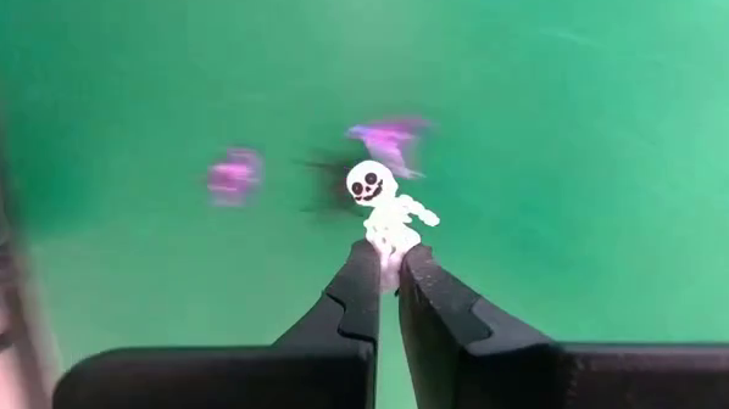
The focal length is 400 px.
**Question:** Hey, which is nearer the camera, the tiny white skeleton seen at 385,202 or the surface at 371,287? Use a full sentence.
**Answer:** Of the surface at 371,287 and the tiny white skeleton seen at 385,202, the one nearer the lens is the surface at 371,287.

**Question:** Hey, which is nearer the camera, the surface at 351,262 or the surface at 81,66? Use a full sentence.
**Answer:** Of the surface at 81,66 and the surface at 351,262, the one nearer the lens is the surface at 351,262.

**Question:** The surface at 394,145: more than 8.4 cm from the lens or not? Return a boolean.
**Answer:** True

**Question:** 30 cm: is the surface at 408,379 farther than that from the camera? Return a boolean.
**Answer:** False

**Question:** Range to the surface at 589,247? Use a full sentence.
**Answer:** The picture puts the surface at 589,247 at a depth of 14 cm.

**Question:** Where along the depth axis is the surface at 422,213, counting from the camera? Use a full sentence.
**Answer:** Relative to the camera, the surface at 422,213 sits at a depth of 15 cm.

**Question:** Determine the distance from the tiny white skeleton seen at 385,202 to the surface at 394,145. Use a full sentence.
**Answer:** Between the tiny white skeleton seen at 385,202 and the surface at 394,145, the distance is 2 cm.

